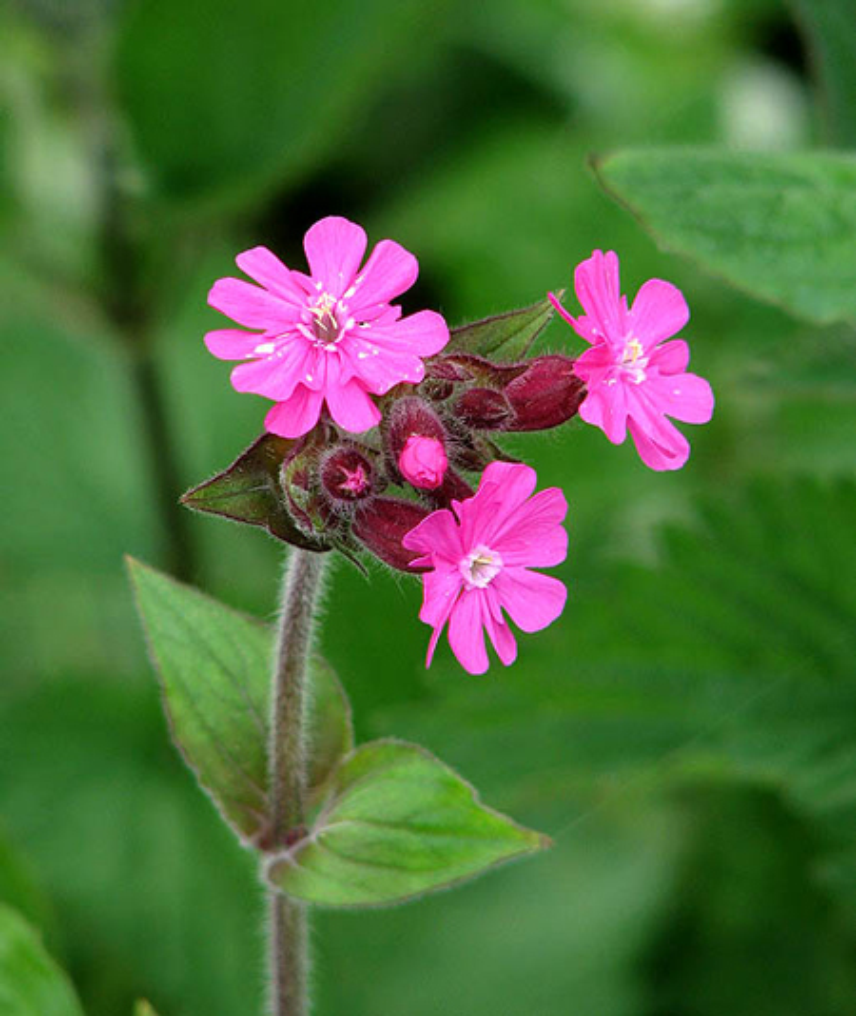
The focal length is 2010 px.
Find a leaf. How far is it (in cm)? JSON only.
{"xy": [396, 832], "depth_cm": 20.4}
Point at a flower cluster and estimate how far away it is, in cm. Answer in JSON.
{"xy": [438, 423], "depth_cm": 18.7}
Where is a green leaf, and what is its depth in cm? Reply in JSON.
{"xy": [229, 697], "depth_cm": 21.8}
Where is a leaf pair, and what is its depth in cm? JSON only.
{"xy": [350, 786], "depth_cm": 21.0}
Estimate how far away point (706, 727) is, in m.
0.241
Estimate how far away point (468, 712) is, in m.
0.251
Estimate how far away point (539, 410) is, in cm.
19.4
